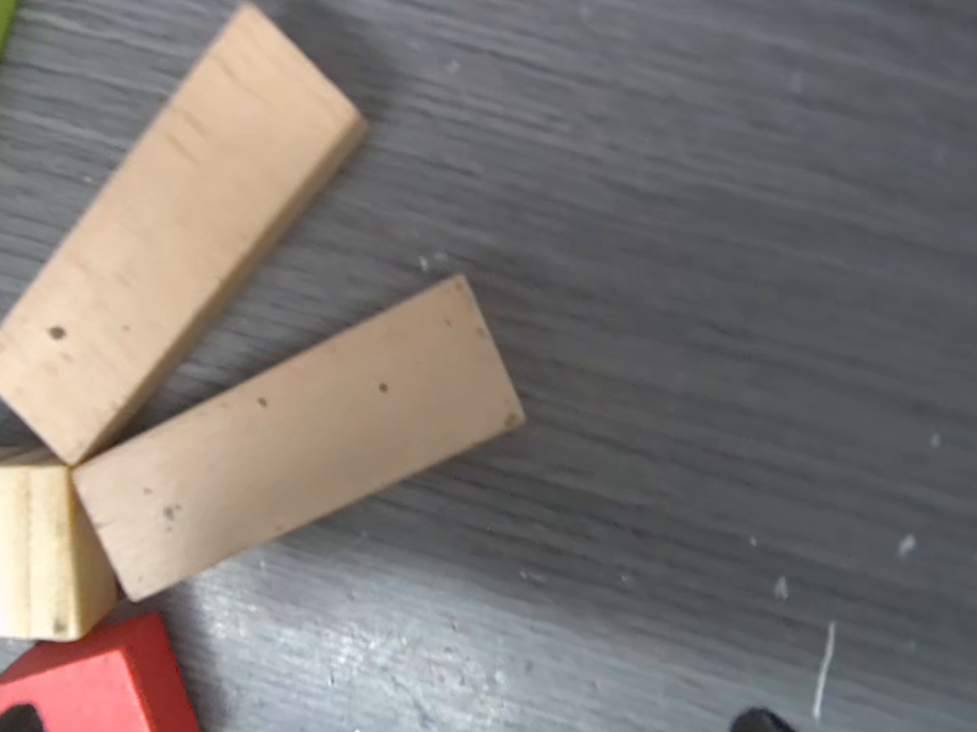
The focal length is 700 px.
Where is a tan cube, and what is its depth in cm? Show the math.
Position in the image: (3, 543)
Opposite edges: (9, 453), (26, 639)
Apparent span = √((26 - 9)² + (639 - 453)²) = 187 px
Real span ≈ 3.1 cm
Distance = focal length × real span / apparent span = 700 × 3.1 / 187 = 11.6 cm
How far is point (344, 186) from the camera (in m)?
0.121
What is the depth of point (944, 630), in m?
0.117
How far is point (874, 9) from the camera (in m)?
0.108
